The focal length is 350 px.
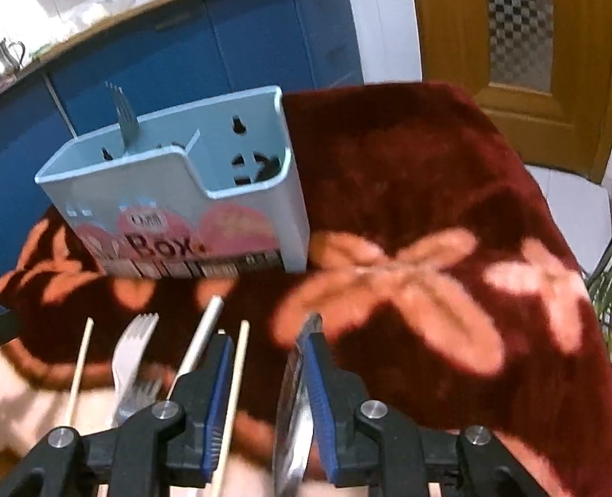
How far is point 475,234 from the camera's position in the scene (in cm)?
25.2

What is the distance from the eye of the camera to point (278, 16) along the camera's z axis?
973mm

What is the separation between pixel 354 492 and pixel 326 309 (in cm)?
11.1

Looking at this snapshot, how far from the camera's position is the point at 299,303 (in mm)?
222

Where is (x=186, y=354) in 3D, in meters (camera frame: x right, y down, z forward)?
(-0.074, 0.068, 0.206)

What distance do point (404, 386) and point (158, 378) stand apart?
146 millimetres

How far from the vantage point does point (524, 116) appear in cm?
106.1

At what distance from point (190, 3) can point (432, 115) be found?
2.445ft

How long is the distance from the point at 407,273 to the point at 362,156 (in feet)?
0.479

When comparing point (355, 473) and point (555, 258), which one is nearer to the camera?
point (355, 473)

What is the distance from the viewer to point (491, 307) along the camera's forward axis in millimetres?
192

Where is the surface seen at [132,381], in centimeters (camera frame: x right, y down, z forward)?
(-10.8, 8.5, 19.2)

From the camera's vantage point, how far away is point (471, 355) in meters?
0.175

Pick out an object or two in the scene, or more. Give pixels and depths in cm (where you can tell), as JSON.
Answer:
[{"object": "knife", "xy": [294, 408], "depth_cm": 16.8}, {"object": "chopstick", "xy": [231, 408]}, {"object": "box", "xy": [185, 213], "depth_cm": 21.0}, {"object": "cloth-covered table", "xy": [465, 213], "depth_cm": 25.9}]

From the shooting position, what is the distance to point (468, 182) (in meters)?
0.271

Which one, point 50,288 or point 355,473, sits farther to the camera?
point 50,288

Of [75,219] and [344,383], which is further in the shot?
[75,219]

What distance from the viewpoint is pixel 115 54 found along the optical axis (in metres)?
0.626
